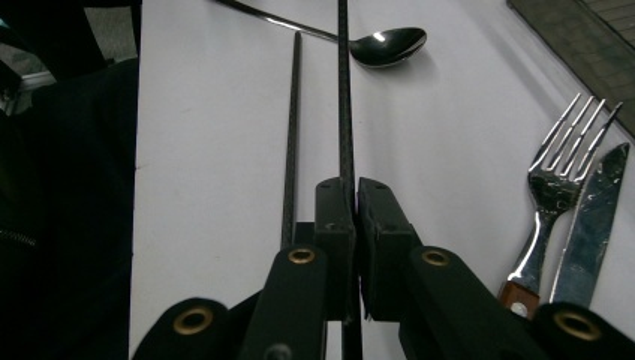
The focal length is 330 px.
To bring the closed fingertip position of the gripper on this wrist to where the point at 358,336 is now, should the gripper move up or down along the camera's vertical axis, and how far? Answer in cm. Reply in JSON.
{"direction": "down", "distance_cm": 3.2}

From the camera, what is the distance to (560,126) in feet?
0.568

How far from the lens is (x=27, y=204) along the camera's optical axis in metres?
0.224

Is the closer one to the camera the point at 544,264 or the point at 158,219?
the point at 544,264

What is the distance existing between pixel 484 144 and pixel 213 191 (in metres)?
0.146

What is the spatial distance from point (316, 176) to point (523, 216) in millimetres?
101

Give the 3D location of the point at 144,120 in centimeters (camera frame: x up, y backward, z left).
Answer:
(3.7, -20.1, 10.7)

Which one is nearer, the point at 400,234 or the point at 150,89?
the point at 400,234

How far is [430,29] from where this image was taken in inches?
8.71

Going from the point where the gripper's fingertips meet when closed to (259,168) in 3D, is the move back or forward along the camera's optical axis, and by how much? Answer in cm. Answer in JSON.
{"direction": "forward", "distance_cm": 6.4}

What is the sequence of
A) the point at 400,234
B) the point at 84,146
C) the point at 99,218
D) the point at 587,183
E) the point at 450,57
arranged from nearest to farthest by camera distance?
the point at 400,234, the point at 587,183, the point at 450,57, the point at 99,218, the point at 84,146

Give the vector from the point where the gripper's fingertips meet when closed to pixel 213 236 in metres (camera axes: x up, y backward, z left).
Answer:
(-0.021, -0.047, 0.060)

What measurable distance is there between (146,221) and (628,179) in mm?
240

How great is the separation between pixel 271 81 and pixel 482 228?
0.148 meters

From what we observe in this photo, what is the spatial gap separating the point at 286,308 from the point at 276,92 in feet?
0.553

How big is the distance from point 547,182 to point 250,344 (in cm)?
16.5

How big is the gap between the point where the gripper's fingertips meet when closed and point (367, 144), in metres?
0.074

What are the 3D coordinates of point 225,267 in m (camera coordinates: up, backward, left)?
(-0.041, -0.151, 0.043)

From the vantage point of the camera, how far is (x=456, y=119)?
0.599ft

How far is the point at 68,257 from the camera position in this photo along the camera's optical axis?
8.79 inches

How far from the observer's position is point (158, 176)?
0.179 meters

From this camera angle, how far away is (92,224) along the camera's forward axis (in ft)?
0.774

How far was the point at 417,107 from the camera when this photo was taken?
0.619 feet

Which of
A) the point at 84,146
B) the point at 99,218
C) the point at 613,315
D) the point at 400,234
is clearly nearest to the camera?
the point at 400,234

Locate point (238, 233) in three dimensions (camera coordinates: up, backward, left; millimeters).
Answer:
(-26, -159, 38)

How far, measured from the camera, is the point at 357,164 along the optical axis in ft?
0.569

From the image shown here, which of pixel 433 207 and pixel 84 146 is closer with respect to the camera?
pixel 433 207
